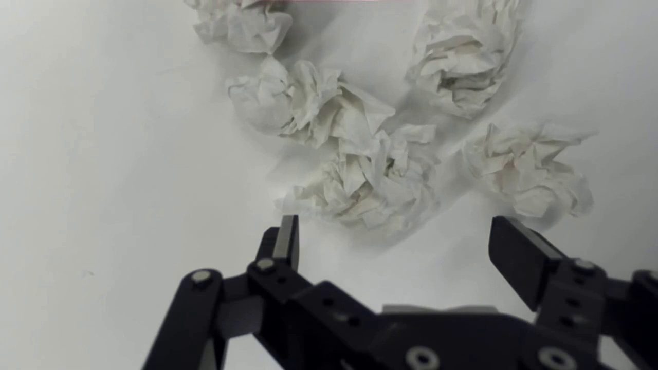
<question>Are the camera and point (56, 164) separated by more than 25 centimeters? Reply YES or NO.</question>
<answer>NO.</answer>
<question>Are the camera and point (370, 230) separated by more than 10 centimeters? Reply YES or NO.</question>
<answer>YES.</answer>
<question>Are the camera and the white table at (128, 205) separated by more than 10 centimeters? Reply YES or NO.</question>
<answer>YES.</answer>
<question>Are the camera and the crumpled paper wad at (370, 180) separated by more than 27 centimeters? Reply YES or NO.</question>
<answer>NO.</answer>
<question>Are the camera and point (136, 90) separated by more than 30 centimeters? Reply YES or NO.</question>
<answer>NO.</answer>
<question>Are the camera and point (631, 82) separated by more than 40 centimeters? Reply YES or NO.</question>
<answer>NO.</answer>
